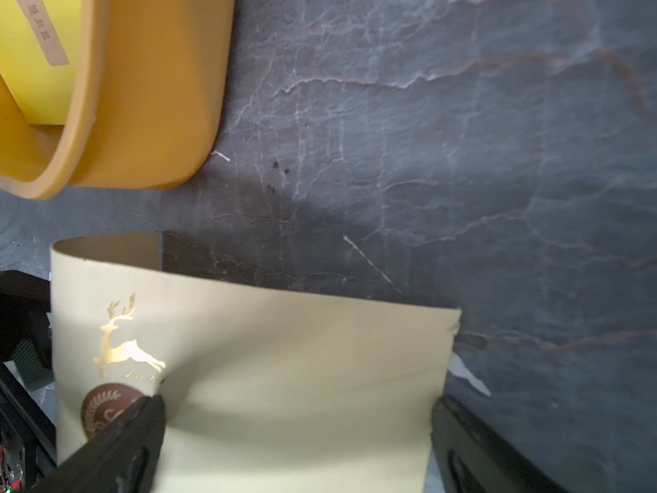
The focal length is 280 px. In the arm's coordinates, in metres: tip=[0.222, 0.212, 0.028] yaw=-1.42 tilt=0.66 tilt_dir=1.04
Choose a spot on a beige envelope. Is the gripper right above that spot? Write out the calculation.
Beige envelope: at (273, 369)
Where the gripper would land: (299, 410)
Offset right in the image ≈ -0.006 m
Offset up in the image ≈ 0.015 m
Image right, in the arm's axes = (cos(yaw), sin(yaw)) = (cos(-1.42), sin(-1.42)) = (0.150, -0.989)
Image up, in the arm's axes = (-sin(yaw), cos(yaw)) = (0.989, 0.150)
Move = offset right × image right + offset up × image up = -0.006 × (0.150, -0.989) + 0.015 × (0.989, 0.150) = (0.014, 0.008) m
Goal = tip + move = (0.222, 0.212) + (0.014, 0.008) = (0.236, 0.220) m
Distance to move = √(0.014² + 0.008²) = 0.016 m
Lined up (within 0.02 m)? 0.016 < 0.02, so yes
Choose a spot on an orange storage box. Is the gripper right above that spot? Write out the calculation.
Orange storage box: at (147, 108)
Where the gripper would land: (299, 410)
Offset right in the image ≈ -0.061 m
Offset up in the image ≈ 0.099 m
Image right, in the arm's axes = (cos(yaw), sin(yaw)) = (cos(-1.42), sin(-1.42)) = (0.150, -0.989)
Image up, in the arm's axes = (-sin(yaw), cos(yaw)) = (0.989, 0.150)
Move = offset right × image right + offset up × image up = -0.061 × (0.150, -0.989) + 0.099 × (0.989, 0.150) = (0.089, 0.075) m
Goal = tip + move = (0.222, 0.212) + (0.089, 0.075) = (0.311, 0.287) m
Distance to move = √(0.089² + 0.075²) = 0.116 m
Lined up (within 0.02 m)? 0.116 ≥ 0.02, so no
